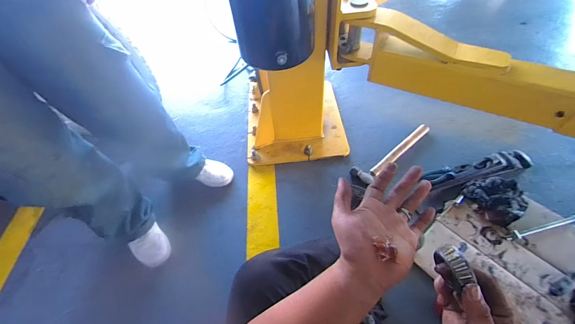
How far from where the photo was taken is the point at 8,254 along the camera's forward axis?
2.912 ft

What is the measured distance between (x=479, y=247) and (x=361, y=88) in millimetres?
782

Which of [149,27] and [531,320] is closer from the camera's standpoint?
[531,320]

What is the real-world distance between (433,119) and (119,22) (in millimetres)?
1371

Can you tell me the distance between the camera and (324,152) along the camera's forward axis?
102.8cm

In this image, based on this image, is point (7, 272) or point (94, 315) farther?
point (7, 272)

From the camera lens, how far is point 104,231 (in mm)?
744

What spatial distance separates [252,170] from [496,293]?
830mm

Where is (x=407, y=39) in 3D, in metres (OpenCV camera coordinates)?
(0.309, -0.314, 0.691)

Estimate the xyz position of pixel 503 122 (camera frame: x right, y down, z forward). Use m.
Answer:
(0.813, -0.148, 1.012)

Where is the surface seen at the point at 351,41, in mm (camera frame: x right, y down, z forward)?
(183, -342, 763)

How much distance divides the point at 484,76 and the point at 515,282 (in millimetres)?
559

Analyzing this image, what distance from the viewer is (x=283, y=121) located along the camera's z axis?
1024 mm

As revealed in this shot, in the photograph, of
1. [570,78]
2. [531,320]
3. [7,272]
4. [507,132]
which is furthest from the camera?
[507,132]

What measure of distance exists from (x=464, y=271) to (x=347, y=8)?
67.7 cm

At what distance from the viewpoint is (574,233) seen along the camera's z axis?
0.773 m

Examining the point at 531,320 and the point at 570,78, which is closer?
the point at 570,78

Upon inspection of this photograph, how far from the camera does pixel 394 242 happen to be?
13.16 inches

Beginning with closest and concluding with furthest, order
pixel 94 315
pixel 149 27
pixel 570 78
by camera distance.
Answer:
pixel 570 78 → pixel 94 315 → pixel 149 27

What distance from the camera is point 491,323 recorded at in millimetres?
288

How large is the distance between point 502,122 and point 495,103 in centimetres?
43.4

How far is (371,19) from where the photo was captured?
27.20 inches

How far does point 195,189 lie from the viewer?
3.173 feet
